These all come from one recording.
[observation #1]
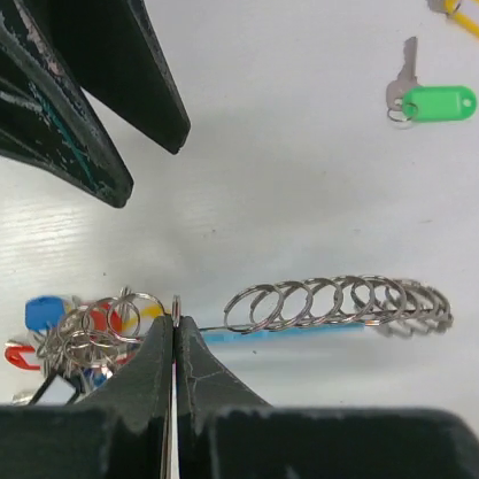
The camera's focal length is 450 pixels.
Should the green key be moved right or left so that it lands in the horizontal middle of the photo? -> left
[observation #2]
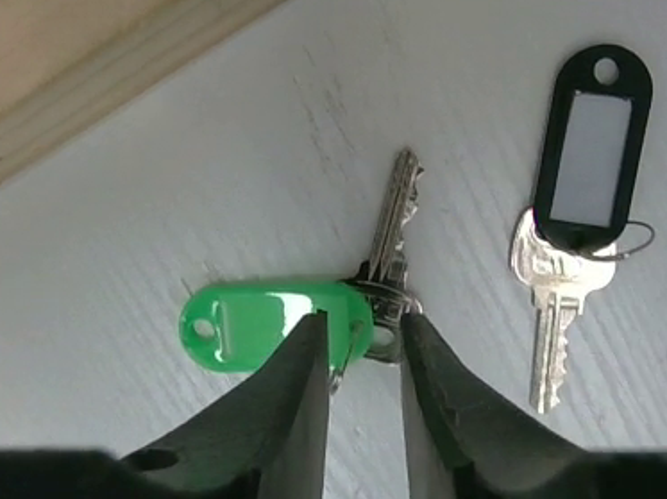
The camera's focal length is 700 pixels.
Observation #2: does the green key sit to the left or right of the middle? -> left
